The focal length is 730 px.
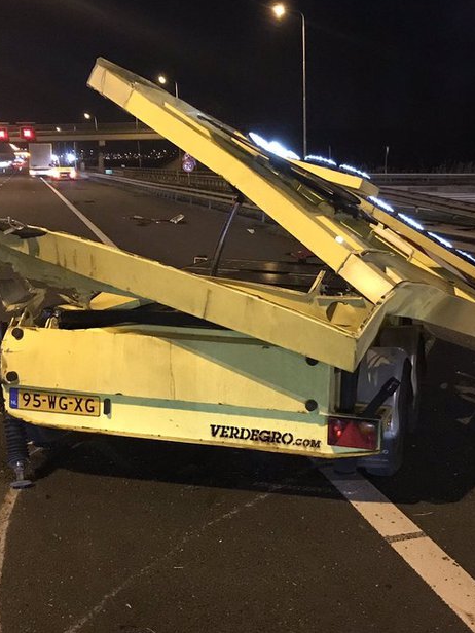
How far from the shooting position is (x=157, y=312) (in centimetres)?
454

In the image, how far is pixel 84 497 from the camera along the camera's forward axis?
169 inches

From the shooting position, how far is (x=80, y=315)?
4463 mm

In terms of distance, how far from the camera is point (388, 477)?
448 cm

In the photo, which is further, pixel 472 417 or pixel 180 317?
pixel 472 417

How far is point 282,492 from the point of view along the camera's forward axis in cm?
430

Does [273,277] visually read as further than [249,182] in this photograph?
Yes

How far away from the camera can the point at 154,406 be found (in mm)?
3983

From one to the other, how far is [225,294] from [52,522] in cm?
164

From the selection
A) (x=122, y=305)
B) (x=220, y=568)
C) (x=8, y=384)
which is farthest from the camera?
(x=122, y=305)

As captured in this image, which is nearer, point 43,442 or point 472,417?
point 43,442

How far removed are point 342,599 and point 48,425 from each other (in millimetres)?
1916

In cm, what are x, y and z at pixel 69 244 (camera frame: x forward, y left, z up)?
(376, 86, 37)

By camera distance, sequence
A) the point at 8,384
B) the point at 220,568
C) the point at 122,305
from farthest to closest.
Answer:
the point at 122,305, the point at 8,384, the point at 220,568

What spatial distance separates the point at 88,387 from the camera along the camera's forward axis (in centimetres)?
403

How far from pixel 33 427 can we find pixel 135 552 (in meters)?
1.20

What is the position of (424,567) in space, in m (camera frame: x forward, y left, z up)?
(3.47, -0.90, -1.20)

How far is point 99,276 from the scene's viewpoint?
3.72 meters

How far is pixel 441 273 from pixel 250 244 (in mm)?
10914

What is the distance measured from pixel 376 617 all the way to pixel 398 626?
104 millimetres

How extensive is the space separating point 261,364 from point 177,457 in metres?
1.34

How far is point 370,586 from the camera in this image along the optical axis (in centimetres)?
335

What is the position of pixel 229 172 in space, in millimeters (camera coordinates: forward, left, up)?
(3994, 41, 797)
